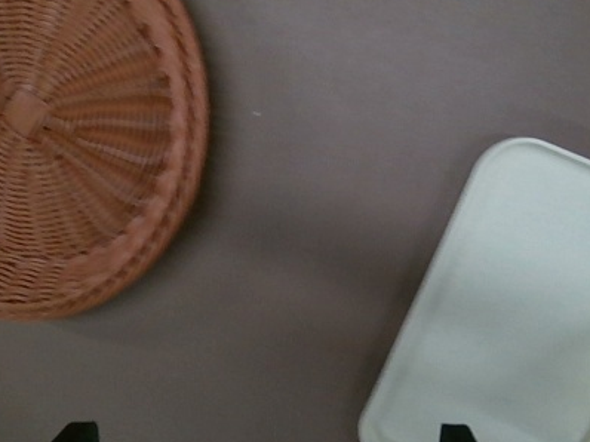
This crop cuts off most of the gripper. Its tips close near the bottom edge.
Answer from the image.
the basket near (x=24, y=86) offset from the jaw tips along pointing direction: 280 mm.
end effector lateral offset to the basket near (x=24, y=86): Left 200 mm.
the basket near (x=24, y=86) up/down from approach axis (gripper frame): Up 125 mm.
